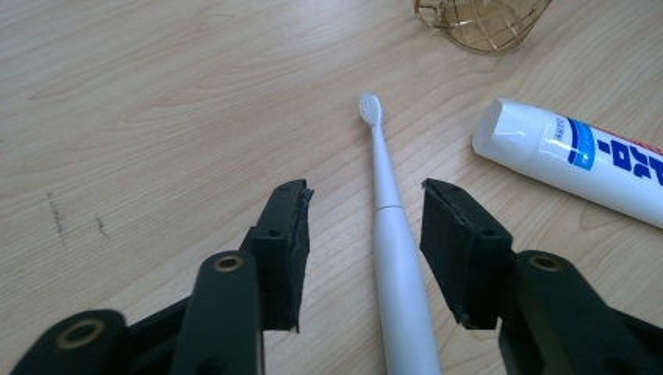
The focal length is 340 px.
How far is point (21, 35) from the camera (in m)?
0.260
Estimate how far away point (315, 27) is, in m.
0.270
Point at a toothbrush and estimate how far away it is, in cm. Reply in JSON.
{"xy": [408, 338], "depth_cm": 16.1}
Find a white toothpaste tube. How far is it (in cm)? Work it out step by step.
Location: (599, 166)
Edges: (564, 190), (589, 127)
Size in the image = sqrt((589 - 564)^2 + (190 - 127)^2) = 68 px
Actual size ≈ 3.8 cm
Depth = focal length * actual size / size in the image = 340 * 3.8 / 68 = 19.0 cm
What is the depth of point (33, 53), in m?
0.253
